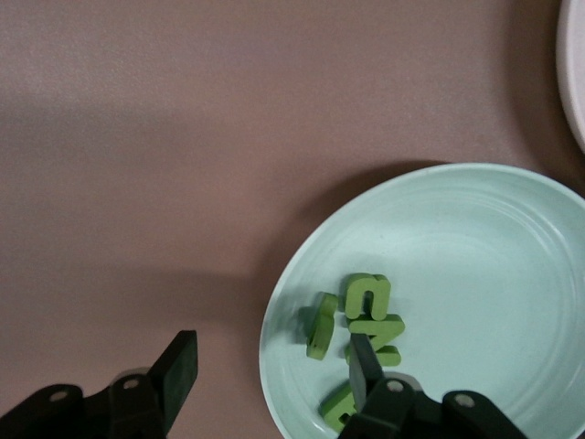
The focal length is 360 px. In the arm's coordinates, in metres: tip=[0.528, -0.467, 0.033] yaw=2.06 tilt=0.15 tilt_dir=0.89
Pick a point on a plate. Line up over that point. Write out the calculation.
Plate: at (476, 242)
Where the gripper would land: (273, 342)
Error right in the picture ≈ 0.110 m
Error up in the picture ≈ 0.042 m
Picture right, in the arm's axes = (cos(yaw), sin(yaw)) = (cos(2.06), sin(2.06)) = (-0.470, 0.883)
Picture up, in the arm's axes = (-sin(yaw), cos(yaw)) = (-0.883, -0.470)
Move = error right × picture right + error up × picture up = 0.110 × (-0.470, 0.883) + 0.042 × (-0.883, -0.470) = (-0.089, 0.077) m
Goal = tip + move = (0.528, -0.467) + (-0.089, 0.077) = (0.439, -0.390) m
Distance to move = √((-0.089)² + 0.077²) = 0.118 m
Already lined up (within 0.02 m)? 0.118 ≥ 0.02, so no
